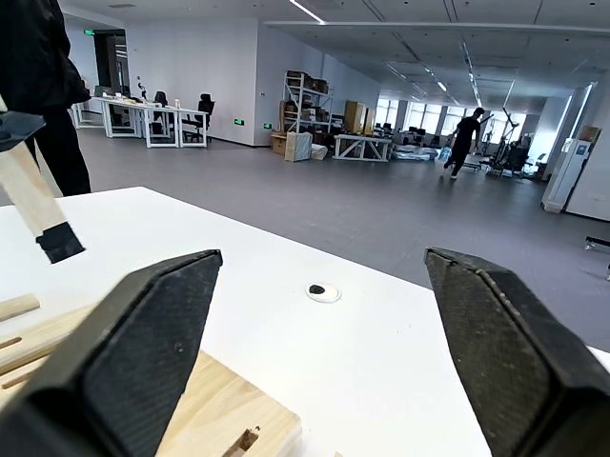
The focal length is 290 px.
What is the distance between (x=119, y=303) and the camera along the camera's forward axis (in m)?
0.06

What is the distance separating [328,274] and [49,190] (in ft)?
1.27

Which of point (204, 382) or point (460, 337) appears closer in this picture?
point (460, 337)

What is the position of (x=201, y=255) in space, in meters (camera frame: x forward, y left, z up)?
(0.089, 0.036, -0.004)

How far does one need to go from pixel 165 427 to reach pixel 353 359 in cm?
30.6

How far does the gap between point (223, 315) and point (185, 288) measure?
340mm

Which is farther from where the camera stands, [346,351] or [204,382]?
[346,351]

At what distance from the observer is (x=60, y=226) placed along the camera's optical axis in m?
0.26

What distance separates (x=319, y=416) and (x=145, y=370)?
26.0cm

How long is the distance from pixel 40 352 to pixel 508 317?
400mm

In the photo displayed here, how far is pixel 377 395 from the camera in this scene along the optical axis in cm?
30.6

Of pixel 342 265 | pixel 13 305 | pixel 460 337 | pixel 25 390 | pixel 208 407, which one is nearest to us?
pixel 25 390

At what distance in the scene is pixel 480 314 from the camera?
6.9 centimetres

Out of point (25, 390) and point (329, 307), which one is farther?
point (329, 307)

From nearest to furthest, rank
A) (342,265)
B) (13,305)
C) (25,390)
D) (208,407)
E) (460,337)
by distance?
(25,390), (460,337), (208,407), (13,305), (342,265)

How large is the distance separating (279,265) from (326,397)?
0.28 m

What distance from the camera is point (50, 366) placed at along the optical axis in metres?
0.05

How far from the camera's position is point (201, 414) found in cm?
24.0

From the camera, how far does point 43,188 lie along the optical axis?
0.827 ft

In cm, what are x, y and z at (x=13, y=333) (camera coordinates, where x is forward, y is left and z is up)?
(28.8, 30.5, -9.3)

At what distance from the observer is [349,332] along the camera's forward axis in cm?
38.9

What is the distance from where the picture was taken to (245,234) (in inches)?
25.19

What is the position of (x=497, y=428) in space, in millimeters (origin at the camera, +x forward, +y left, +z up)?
(63, -39, -41)
